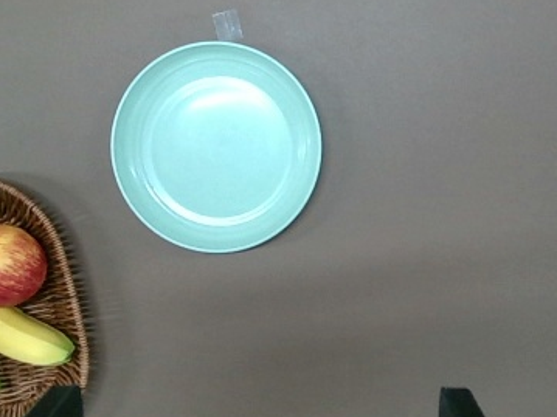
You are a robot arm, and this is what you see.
In photo terms, if a rope tied to the red-yellow apple is pulled leftwards, does the red-yellow apple move away from the centre or toward the centre? Answer: away from the centre
From which side should air be blown at the red-yellow apple to move it toward the photo's middle, right or left? Answer: left
If you rescaled a life-size picture of the red-yellow apple to the real size of the mint-green plate at (214,135), would it get smaller? Answer: no
